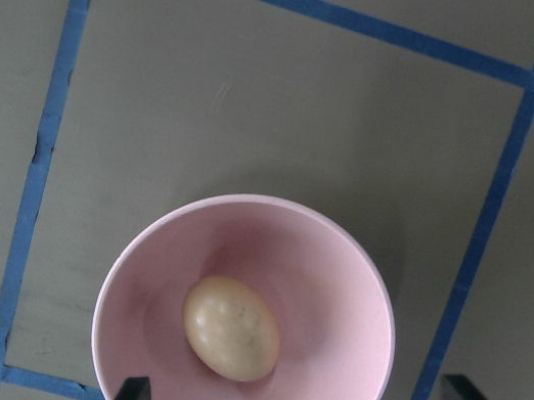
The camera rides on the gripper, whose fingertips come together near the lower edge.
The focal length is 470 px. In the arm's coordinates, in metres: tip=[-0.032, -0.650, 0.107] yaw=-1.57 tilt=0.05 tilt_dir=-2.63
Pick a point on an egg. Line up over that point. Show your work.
Egg: pixel (230, 325)
Where the gripper would land: (274, 298)
Offset right in the picture ~ -0.023 m
Offset up in the picture ~ -0.009 m
Picture right, in the arm's axes = (cos(yaw), sin(yaw)) = (cos(-1.57), sin(-1.57)) = (0.001, -1.000)
Picture up, in the arm's axes = (-sin(yaw), cos(yaw)) = (1.000, 0.001)
Move = offset right * picture right + offset up * picture up = -0.023 * (0.001, -1.000) + (-0.009) * (1.000, 0.001) = (-0.009, 0.023) m
Goal = tip + move = (-0.032, -0.650) + (-0.009, 0.023) = (-0.041, -0.627) m
Distance to move = sqrt((-0.009)**2 + 0.023**2) = 0.025 m
Lined up to begin with (within 0.02 m)? 0.025 >= 0.02, so no
